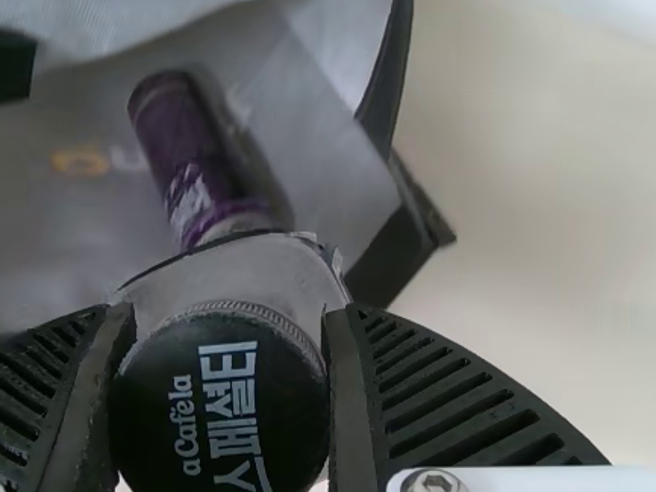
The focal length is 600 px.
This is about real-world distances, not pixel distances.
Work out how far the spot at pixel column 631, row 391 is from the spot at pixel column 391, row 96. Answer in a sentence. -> The spot at pixel column 391, row 96 lies at a distance from the spot at pixel column 631, row 391 of about 235 millimeters.
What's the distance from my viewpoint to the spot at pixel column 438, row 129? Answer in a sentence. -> In camera coordinates, the spot at pixel column 438, row 129 has a depth of 421 millimeters.
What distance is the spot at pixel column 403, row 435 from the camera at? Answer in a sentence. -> The spot at pixel column 403, row 435 sits 79 millimeters from the camera.
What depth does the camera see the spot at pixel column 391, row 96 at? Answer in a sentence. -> Seen from the camera, the spot at pixel column 391, row 96 lies at a depth of 209 millimeters.
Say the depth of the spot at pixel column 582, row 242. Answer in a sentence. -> The depth of the spot at pixel column 582, row 242 is 376 millimeters.
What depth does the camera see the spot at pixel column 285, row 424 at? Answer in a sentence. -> The z-distance from the camera to the spot at pixel column 285, row 424 is 98 millimeters.
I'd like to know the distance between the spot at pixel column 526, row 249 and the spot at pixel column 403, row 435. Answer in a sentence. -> The real-world distance between the spot at pixel column 526, row 249 and the spot at pixel column 403, row 435 is approximately 320 millimeters.
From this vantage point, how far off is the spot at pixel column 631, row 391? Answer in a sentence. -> In camera coordinates, the spot at pixel column 631, row 391 has a depth of 339 millimeters.
